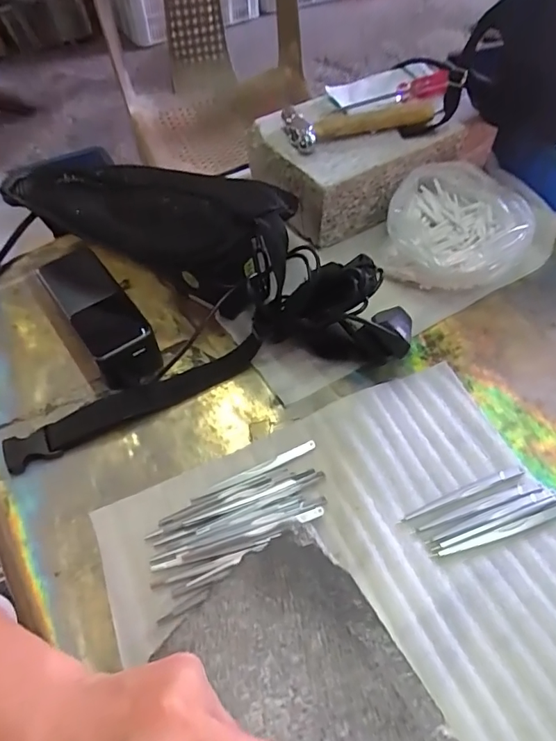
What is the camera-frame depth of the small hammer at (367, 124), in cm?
48.9
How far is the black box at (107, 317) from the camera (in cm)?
42.1
